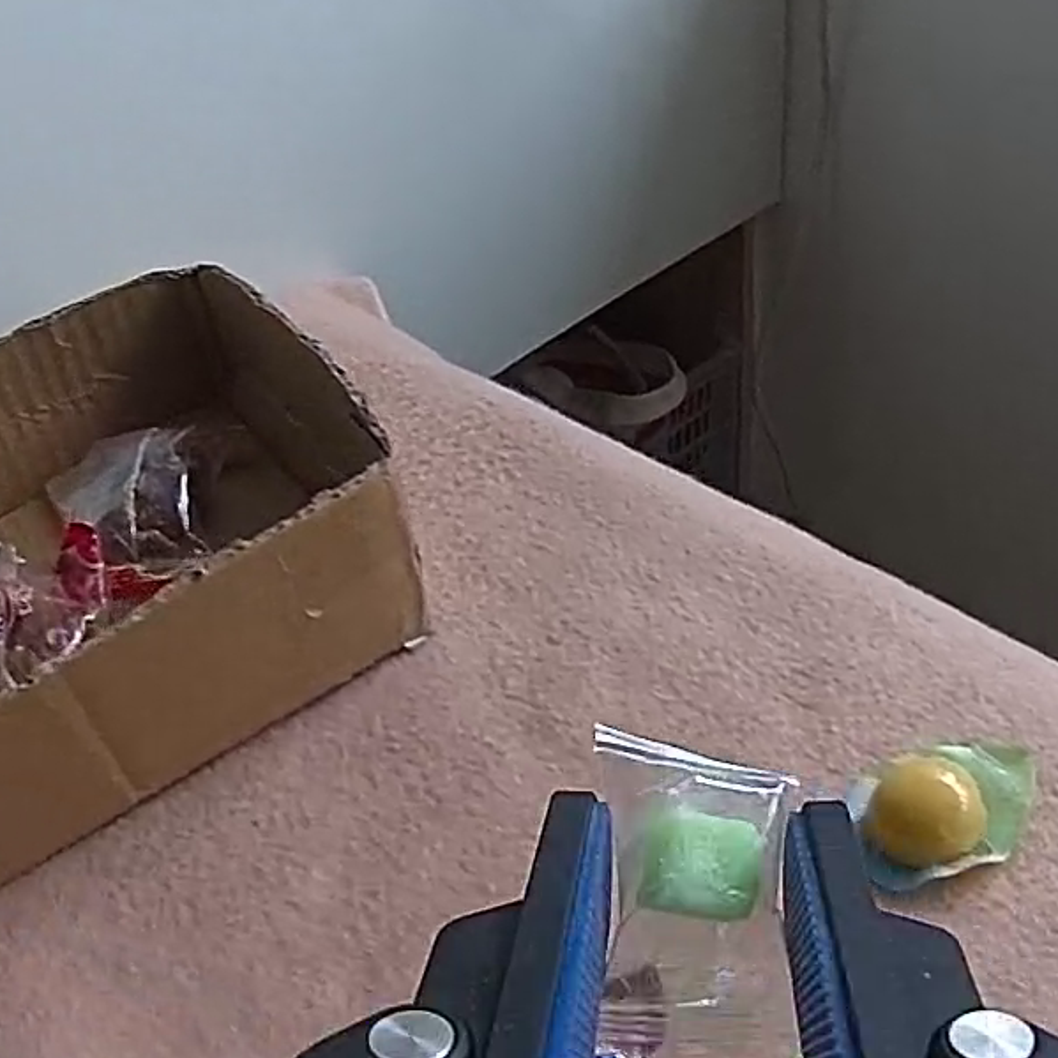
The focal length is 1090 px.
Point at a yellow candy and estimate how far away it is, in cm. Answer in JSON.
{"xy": [926, 813], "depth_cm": 24.4}
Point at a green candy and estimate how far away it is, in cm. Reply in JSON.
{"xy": [700, 861], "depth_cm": 12.1}
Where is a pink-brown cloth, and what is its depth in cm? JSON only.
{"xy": [181, 988], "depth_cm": 22.4}
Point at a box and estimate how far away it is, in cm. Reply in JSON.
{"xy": [288, 613], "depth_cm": 26.3}
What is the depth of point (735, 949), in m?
0.122
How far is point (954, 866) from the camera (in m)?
0.243
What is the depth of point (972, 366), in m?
0.760
